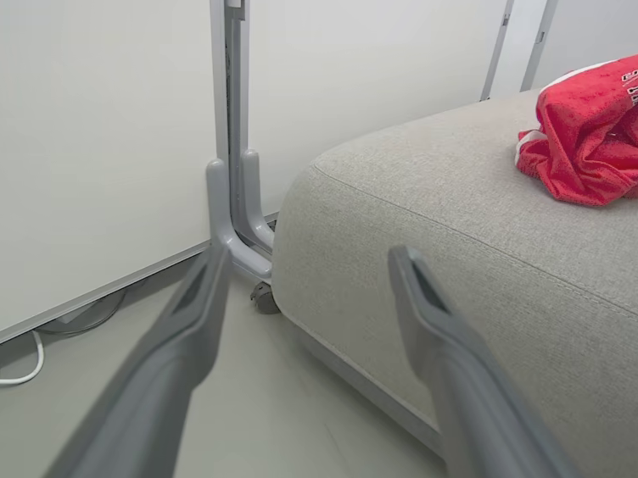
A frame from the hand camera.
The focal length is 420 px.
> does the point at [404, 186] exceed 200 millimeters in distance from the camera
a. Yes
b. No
a
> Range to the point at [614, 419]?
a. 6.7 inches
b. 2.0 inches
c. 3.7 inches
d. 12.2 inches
d
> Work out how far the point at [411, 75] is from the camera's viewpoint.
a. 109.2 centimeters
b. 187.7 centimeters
a
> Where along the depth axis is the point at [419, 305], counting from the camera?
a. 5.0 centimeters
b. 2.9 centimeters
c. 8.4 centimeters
c
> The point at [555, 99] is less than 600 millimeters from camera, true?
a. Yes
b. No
a
